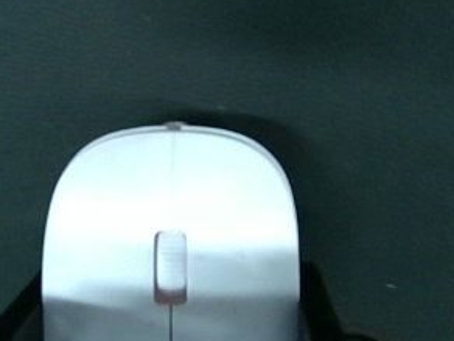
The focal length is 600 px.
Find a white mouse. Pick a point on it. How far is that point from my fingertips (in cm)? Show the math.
Where the fingertips would meet: pixel (178, 312), depth ≈ 16.4 cm
White mouse: pixel (171, 245), depth ≈ 12.6 cm
Forward = object depth - fingertip depth = 12.6 - 16.4 = -3.8 cm
Right of the fingertips ≈ 0.1 cm
Down from the fingertips ≈ -2.9 cm
Total distance = √(forward² + right² + down²) = √((-3.8)² + 0.1² + (-2.9)²) = 4.8 cm
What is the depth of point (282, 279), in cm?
12.7
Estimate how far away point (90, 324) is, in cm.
12.7
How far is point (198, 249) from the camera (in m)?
0.126
